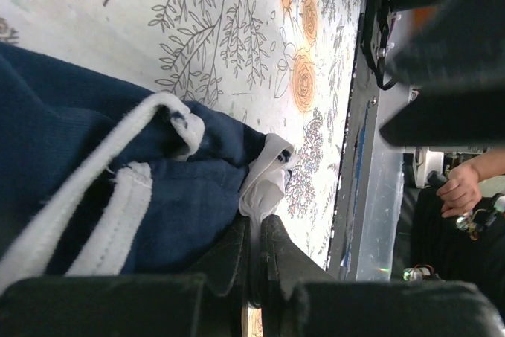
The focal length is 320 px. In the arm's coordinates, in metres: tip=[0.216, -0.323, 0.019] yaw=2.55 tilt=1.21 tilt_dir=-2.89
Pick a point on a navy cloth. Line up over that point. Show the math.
Navy cloth: pixel (36, 108)
Spot straight below the gripper: (239, 219)
Error right in the image ≈ -0.091 m
Error up in the image ≈ 0.042 m
Image right, in the arm's axes = (cos(yaw), sin(yaw)) = (cos(2.55), sin(2.55)) = (-0.830, 0.558)
Image up, in the arm's axes = (-sin(yaw), cos(yaw)) = (-0.558, -0.830)
Move = error right × image right + error up × image up = -0.091 × (-0.830, 0.558) + 0.042 × (-0.558, -0.830) = (0.052, -0.086) m
Goal = tip + move = (0.216, -0.323) + (0.052, -0.086) = (0.268, -0.409) m
Length of the move = √(0.052² + (-0.086)²) = 0.100 m
Lined up already (within 0.02 m)? 0.100 ≥ 0.02, so no
